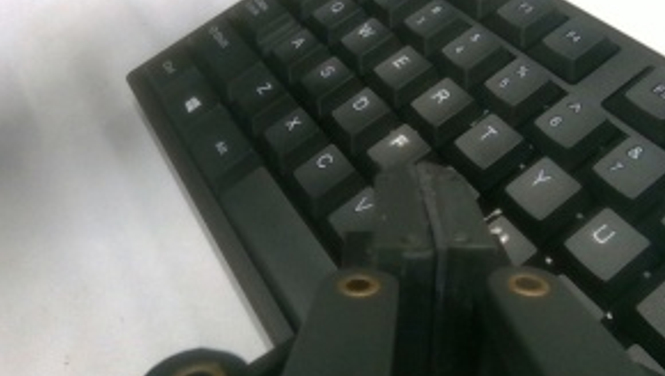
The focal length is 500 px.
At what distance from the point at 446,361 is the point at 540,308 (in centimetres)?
2.1

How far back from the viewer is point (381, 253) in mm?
75

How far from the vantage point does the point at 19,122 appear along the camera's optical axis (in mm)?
214

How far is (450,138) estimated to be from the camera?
0.437 ft

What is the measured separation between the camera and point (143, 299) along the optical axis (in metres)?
0.155

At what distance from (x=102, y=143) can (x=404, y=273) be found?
0.158 metres

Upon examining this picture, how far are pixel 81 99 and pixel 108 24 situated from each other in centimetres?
4.6

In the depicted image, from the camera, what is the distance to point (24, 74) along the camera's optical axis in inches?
9.10

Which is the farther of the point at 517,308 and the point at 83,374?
the point at 83,374

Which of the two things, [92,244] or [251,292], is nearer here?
[251,292]

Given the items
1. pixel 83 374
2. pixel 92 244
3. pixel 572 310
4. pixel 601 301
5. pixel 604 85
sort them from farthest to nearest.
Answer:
pixel 92 244, pixel 83 374, pixel 604 85, pixel 601 301, pixel 572 310

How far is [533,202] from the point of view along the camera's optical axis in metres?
0.114

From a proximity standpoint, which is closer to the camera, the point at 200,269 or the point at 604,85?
the point at 604,85

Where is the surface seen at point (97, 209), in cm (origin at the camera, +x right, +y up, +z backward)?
(-8.0, -0.7, -17.8)

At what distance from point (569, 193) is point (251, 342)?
91mm

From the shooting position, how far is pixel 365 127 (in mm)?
139

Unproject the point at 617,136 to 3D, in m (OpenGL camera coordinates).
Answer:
(0.071, 0.013, -0.118)

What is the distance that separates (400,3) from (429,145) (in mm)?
55

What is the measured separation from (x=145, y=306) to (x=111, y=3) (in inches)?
6.31

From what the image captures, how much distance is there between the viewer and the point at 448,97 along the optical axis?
0.136 meters

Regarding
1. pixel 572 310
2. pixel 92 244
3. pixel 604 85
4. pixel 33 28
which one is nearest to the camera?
pixel 572 310

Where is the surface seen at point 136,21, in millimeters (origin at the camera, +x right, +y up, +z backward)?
(-88, 76, -231)

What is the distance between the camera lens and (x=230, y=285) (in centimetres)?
15.0
